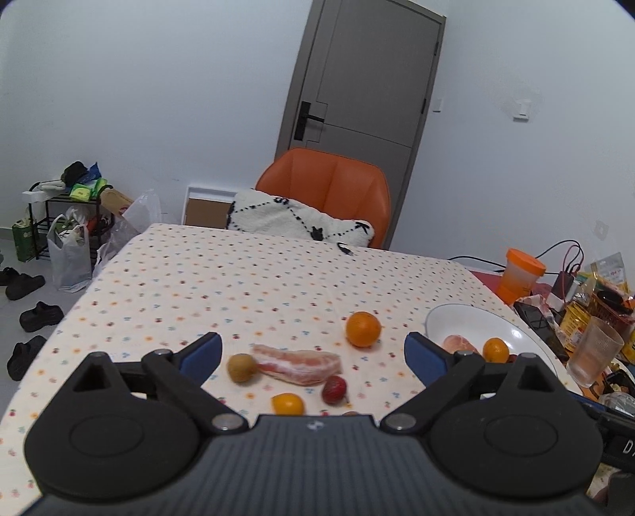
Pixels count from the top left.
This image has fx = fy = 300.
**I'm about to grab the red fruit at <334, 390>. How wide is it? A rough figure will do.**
It's about 2 centimeters across.

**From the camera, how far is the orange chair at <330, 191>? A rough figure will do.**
The camera is 103 centimeters from the orange chair at <330, 191>.

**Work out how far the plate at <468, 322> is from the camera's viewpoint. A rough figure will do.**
About 38 centimeters from the camera.

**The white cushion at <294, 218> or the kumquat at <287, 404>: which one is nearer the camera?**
The kumquat is closest.

